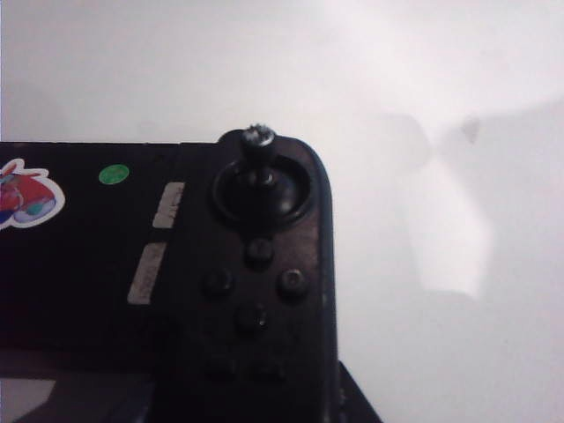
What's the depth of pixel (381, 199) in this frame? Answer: Looks like 16.2 cm.
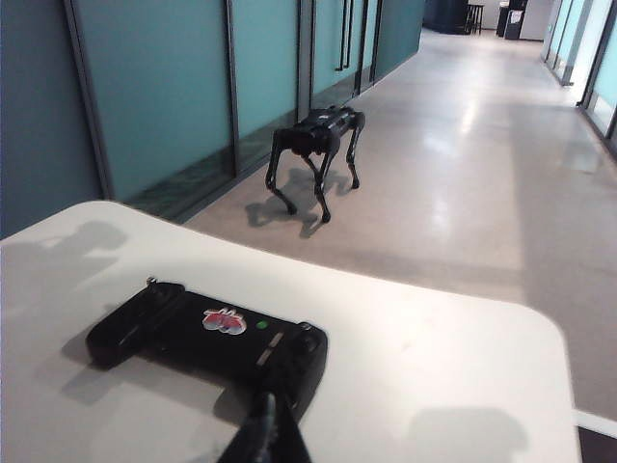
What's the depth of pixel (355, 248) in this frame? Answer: Looks like 200.7 cm.
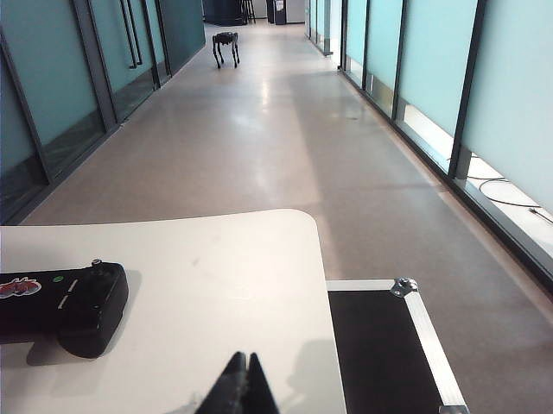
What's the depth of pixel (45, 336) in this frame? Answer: Looks like 39.2 cm.
